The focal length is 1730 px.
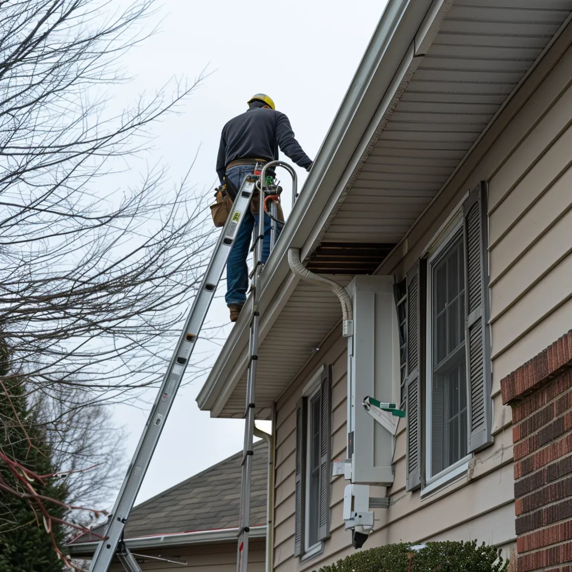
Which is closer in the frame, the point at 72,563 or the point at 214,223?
the point at 72,563

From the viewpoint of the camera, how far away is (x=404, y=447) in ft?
37.0

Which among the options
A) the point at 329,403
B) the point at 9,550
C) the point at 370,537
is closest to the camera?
the point at 370,537

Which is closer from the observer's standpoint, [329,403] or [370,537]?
[370,537]

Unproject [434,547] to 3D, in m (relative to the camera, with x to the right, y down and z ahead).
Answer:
(0.68, 1.19, 7.87)

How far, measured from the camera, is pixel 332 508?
1476cm

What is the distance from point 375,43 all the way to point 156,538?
16907 mm

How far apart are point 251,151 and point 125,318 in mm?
4530

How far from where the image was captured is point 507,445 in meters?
8.19

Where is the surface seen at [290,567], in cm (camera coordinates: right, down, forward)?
(4, 289, 1777)

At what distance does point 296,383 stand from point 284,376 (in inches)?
6.6

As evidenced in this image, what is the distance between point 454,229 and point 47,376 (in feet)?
13.8

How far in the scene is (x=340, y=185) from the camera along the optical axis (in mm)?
10414

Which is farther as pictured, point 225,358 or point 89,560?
point 89,560

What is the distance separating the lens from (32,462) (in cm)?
2405

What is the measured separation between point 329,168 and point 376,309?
2.22 m

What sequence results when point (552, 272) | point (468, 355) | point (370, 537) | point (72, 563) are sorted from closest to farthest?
point (72, 563)
point (552, 272)
point (468, 355)
point (370, 537)

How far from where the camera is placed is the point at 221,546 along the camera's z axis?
24.5 meters

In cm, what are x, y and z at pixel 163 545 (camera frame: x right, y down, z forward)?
(-174, 369, 2458)

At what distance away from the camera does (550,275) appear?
25.4 feet

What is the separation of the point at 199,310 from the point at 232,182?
3457 mm

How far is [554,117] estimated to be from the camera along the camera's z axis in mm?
7902

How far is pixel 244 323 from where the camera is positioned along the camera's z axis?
1506 cm
